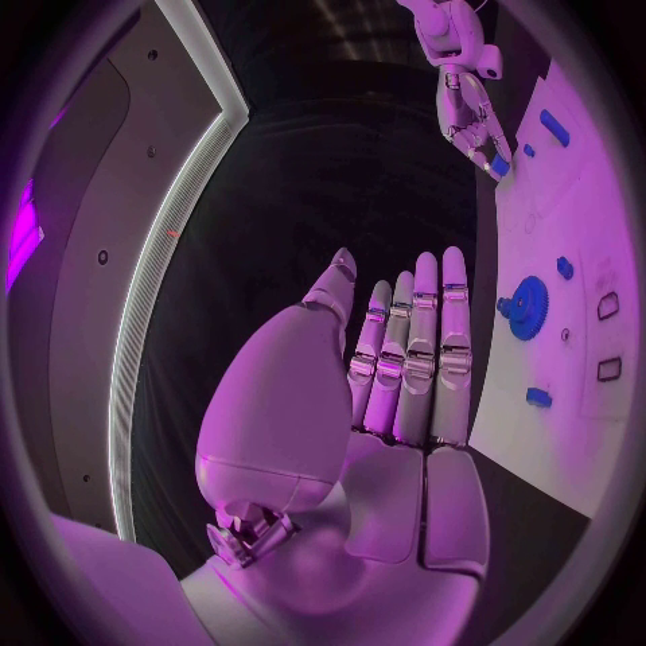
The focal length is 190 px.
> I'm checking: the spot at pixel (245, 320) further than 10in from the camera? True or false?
True.
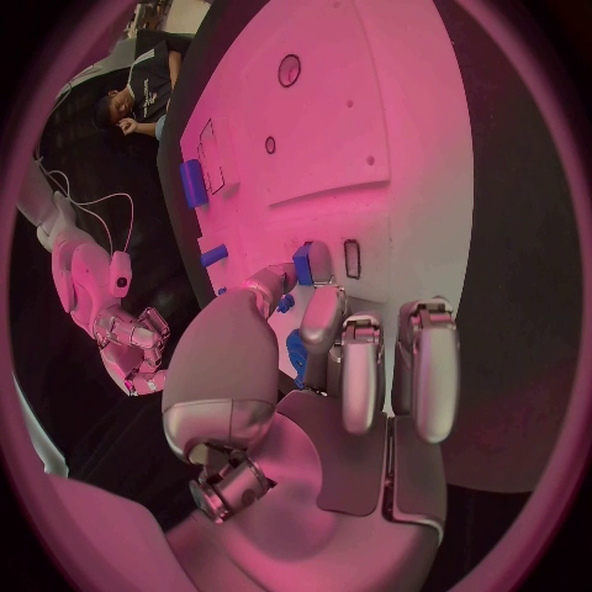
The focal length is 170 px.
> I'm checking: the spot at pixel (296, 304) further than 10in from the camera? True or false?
False.
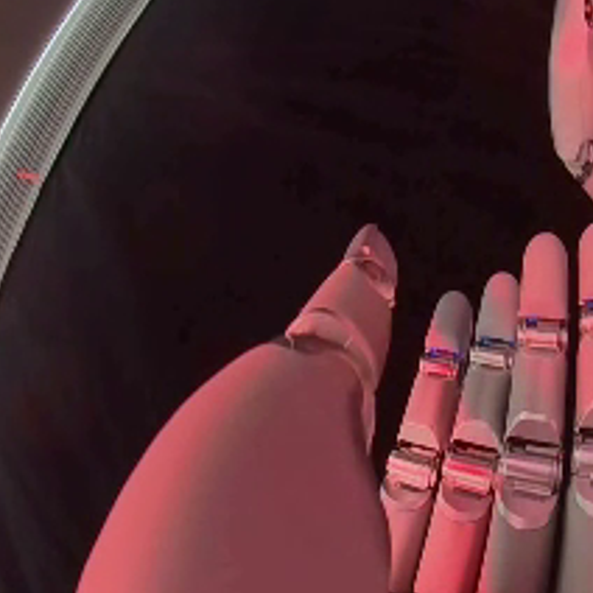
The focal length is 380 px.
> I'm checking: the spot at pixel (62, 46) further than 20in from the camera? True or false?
True.
